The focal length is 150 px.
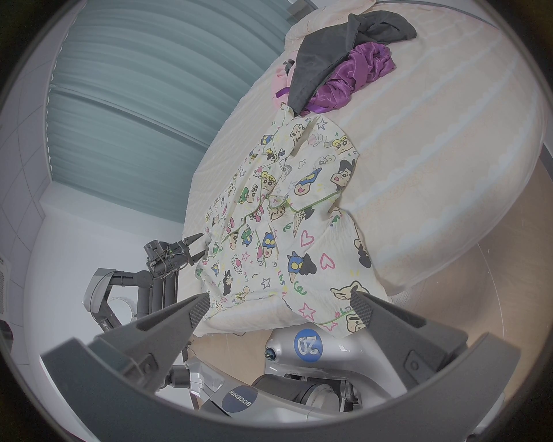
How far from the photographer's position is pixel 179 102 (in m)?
1.07

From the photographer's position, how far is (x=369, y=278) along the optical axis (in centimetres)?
14.9

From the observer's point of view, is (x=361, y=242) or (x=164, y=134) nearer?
(x=361, y=242)

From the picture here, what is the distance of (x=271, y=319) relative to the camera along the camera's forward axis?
0.27 m

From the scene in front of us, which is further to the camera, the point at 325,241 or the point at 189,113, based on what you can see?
the point at 189,113

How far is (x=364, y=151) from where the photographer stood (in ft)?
0.64

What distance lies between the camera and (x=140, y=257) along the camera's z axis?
72.52 inches

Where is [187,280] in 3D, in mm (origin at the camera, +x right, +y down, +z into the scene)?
(-465, 310, 681)

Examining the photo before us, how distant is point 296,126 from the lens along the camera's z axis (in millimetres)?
280

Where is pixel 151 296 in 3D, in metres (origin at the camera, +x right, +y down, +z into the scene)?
(-1.758, 1.067, 1.579)

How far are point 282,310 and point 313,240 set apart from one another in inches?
6.00

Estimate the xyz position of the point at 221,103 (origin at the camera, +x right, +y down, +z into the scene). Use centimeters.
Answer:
(-54.6, -118.9, 121.2)

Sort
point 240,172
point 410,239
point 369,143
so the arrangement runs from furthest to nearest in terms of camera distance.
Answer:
1. point 240,172
2. point 369,143
3. point 410,239

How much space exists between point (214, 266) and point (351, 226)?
41.4 centimetres

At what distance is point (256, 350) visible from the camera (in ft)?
2.50

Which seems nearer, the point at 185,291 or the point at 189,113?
the point at 185,291

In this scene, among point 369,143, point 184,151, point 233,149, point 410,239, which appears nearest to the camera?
point 410,239

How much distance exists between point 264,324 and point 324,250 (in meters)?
0.25

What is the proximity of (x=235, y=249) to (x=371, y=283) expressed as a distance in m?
0.32

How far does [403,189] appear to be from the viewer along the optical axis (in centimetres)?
14.5

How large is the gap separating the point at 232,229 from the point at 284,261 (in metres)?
0.22

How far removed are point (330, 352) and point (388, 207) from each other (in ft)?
1.19

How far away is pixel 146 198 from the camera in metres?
1.81
